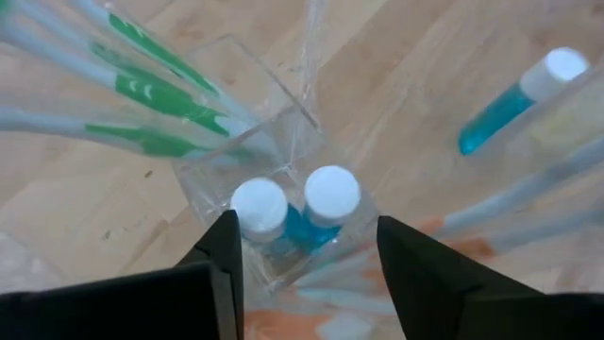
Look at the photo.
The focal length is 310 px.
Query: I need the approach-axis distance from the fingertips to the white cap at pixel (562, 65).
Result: 3.1 inches
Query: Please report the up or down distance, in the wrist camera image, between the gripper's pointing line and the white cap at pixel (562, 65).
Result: up by 2.1 inches
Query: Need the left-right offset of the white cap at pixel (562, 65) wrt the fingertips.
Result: right by 5.1 inches
